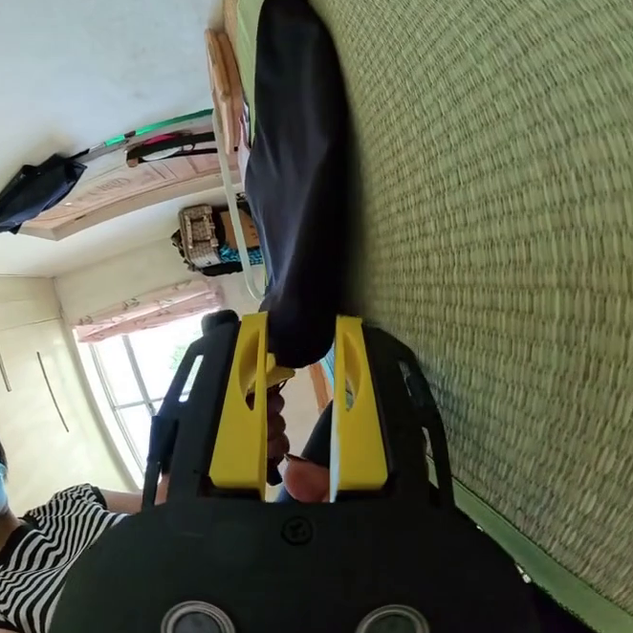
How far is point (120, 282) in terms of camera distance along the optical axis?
9.437 feet

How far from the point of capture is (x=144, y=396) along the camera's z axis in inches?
130.58

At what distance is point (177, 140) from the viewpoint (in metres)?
1.08

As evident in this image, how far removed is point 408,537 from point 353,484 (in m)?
0.02

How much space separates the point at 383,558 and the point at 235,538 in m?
0.03

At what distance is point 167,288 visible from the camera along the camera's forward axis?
3011 mm

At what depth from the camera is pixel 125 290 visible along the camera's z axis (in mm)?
2912

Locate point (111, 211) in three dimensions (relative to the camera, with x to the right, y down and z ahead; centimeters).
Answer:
(-177.8, -93.3, 182.9)

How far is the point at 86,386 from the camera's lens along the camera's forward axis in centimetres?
297.6

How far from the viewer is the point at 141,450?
3413 mm

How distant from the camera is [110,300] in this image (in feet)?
9.48

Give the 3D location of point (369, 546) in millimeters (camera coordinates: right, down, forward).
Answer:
(11, 45, 40)

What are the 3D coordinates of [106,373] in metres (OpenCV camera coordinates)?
(-3.063, 0.824, 3.144)

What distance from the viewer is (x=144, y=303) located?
2.97 m
